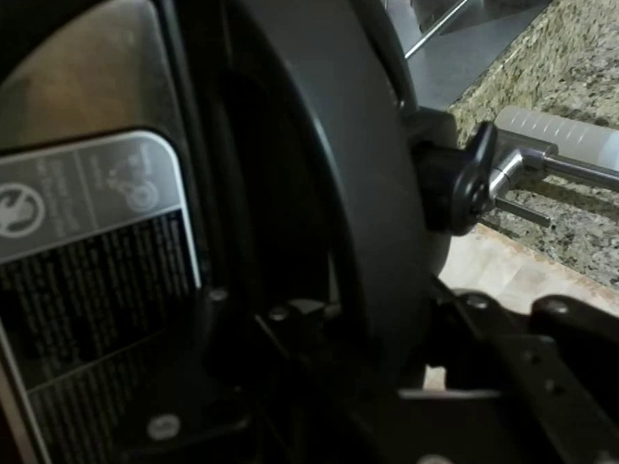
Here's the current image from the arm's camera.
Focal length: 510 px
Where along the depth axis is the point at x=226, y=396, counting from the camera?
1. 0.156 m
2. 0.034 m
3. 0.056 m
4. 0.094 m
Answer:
4
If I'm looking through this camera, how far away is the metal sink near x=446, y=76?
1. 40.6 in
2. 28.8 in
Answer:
2
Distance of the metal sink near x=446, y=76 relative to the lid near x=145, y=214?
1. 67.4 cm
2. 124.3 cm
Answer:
1
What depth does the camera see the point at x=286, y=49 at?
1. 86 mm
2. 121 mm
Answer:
2
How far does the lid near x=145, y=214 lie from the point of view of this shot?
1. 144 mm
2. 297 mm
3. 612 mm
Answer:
1
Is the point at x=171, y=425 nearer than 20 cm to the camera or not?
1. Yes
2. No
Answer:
1
